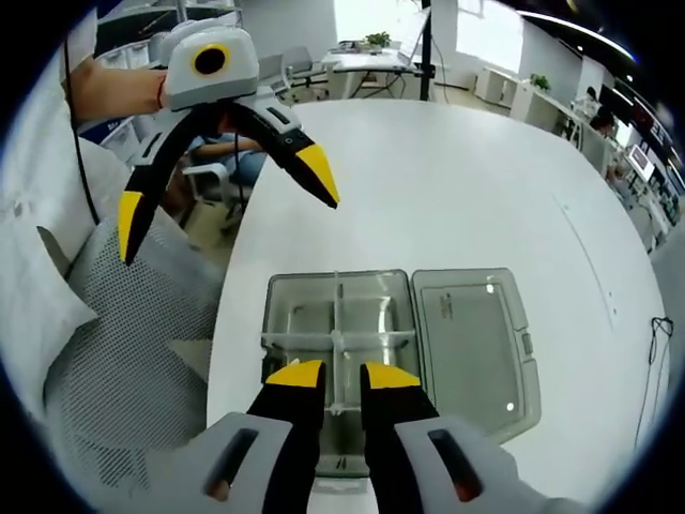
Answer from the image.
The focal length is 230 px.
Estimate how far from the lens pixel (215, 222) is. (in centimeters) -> ~134.5 centimeters
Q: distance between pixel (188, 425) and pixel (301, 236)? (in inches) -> ~10.3 inches
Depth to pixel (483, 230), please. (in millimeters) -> ~255 millimeters
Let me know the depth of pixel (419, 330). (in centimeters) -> ~16.2 centimeters
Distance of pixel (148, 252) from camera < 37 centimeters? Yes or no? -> yes
